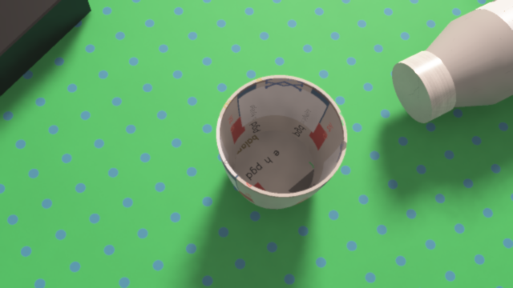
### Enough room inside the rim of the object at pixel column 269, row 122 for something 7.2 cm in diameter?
no

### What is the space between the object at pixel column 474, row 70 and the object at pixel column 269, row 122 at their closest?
4.2 cm

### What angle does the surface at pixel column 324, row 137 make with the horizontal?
80 deg

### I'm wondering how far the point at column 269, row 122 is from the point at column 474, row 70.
9.3 cm

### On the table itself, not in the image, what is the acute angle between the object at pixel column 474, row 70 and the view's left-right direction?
28 deg

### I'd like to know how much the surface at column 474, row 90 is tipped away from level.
62 deg

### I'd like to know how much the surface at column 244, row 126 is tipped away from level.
78 deg

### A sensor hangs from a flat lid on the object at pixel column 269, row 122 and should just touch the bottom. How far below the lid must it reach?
4.2 cm

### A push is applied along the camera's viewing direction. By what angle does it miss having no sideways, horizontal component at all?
21 deg

